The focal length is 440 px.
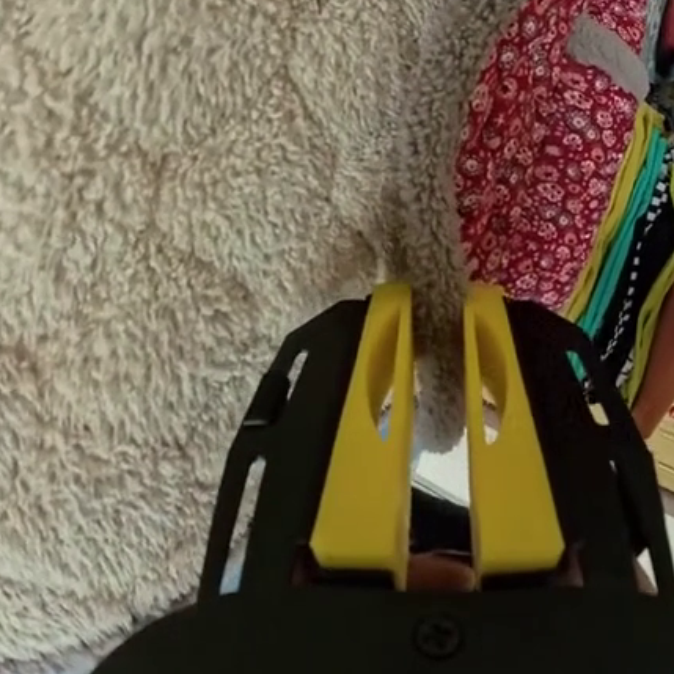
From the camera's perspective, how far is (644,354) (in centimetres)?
61.9

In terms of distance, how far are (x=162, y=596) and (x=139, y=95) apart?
193 mm

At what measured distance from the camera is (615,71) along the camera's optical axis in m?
0.248

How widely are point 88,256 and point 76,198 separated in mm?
18

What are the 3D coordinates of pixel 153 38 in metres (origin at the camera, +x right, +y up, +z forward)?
(-0.052, 0.074, 0.094)

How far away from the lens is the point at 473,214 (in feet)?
0.781

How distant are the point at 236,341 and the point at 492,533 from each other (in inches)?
5.23

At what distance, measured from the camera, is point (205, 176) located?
0.132 meters

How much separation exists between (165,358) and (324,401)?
83 millimetres

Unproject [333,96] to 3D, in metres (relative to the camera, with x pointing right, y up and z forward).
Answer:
(-0.004, 0.090, 0.154)

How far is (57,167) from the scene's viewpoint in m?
0.098

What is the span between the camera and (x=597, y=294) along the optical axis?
0.628m

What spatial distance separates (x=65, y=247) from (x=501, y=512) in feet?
0.403

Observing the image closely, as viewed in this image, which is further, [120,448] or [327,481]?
[120,448]

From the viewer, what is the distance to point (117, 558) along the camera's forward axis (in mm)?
154

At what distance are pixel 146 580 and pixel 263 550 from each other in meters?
0.139

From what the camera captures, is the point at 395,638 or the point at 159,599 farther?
the point at 159,599

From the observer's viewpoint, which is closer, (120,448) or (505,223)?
(120,448)

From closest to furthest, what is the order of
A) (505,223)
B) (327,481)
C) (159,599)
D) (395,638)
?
(395,638)
(327,481)
(159,599)
(505,223)

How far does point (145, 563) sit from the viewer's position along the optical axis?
0.165 metres

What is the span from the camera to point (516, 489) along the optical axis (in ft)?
0.226

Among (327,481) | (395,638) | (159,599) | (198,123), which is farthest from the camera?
(159,599)

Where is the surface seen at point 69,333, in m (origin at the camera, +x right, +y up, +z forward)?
(-0.081, 0.000, 0.123)
